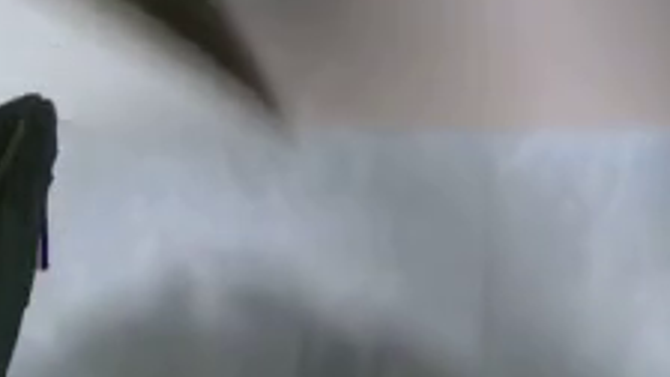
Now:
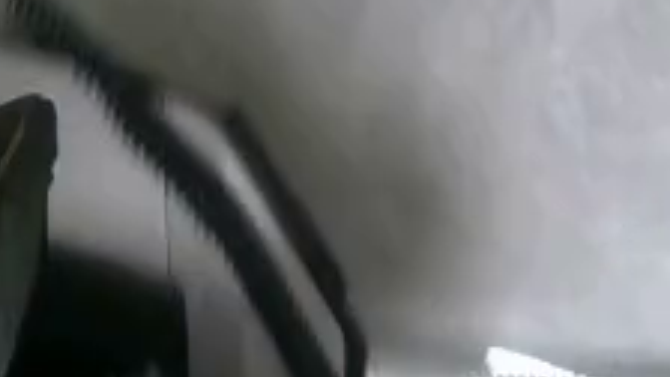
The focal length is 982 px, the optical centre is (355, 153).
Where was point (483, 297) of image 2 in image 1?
out of view
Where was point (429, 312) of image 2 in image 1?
out of view
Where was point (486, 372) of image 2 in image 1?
out of view
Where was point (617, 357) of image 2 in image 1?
out of view
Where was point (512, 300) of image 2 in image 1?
out of view
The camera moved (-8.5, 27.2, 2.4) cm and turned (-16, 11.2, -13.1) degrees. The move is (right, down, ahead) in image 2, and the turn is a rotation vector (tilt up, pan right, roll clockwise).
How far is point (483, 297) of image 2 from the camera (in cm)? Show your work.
Same point in image 1: out of view, so can't triangulate
Estimated depth: about 75.6 cm
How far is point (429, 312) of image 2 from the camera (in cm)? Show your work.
Same point in image 1: out of view, so can't triangulate
Estimated depth: about 75.9 cm
